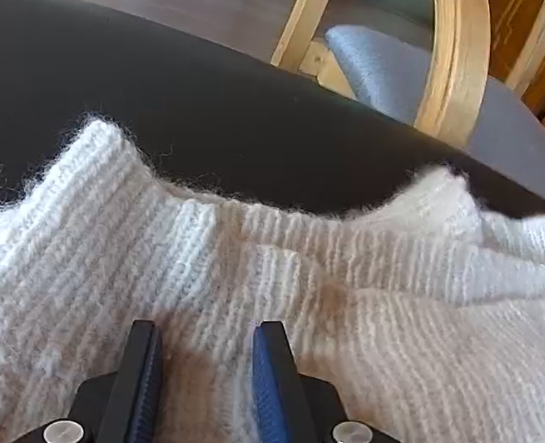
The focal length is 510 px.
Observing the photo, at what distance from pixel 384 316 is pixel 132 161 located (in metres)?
0.09

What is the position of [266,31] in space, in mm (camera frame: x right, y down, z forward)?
(-10, -656, 1687)

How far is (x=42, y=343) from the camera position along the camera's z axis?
103 millimetres

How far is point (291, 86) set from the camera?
28.1 cm

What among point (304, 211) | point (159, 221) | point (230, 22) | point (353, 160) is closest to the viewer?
point (159, 221)

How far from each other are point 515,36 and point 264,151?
7.653 feet

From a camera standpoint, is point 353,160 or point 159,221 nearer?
point 159,221

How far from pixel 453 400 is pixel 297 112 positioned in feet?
0.57

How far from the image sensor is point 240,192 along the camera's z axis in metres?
0.20

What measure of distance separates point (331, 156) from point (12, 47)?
0.17 meters

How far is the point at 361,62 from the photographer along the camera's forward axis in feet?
2.03

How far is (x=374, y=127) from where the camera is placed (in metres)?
0.28

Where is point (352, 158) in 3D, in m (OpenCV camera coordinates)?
(0.040, -0.031, 0.254)

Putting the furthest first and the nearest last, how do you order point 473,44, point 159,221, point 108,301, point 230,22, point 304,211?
point 230,22 → point 473,44 → point 304,211 → point 159,221 → point 108,301

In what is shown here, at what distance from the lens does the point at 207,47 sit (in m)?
0.28

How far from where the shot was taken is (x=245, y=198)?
7.96 inches

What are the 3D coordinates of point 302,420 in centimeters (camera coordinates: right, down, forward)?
(0.6, 3.5, 8.5)

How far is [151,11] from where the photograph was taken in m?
1.49

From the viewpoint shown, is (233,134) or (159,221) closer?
(159,221)

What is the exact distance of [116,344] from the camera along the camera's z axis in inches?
4.48

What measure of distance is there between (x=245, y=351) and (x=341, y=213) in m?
0.10

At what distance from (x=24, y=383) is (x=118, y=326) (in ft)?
0.09

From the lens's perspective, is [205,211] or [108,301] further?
[205,211]
